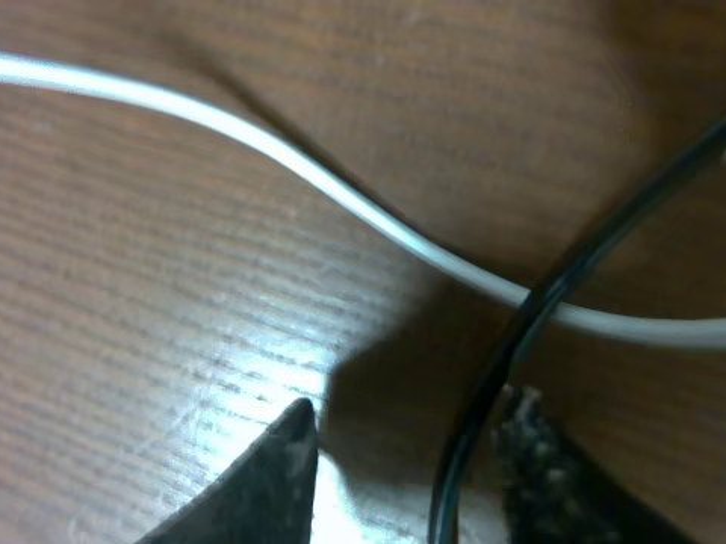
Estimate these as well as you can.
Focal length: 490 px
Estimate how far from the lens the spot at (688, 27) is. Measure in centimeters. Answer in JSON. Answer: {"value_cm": 8.5}
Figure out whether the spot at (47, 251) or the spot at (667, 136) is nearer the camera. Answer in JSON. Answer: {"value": "spot at (667, 136)"}
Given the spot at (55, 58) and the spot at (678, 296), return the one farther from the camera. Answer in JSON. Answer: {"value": "spot at (55, 58)"}
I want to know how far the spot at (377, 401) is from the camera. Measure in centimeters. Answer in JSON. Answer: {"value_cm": 10.1}
